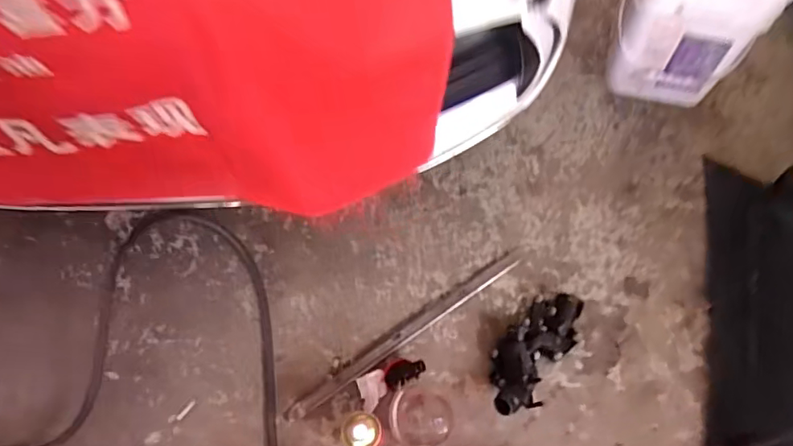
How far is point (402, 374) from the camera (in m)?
0.980
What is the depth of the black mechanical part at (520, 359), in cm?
101.4
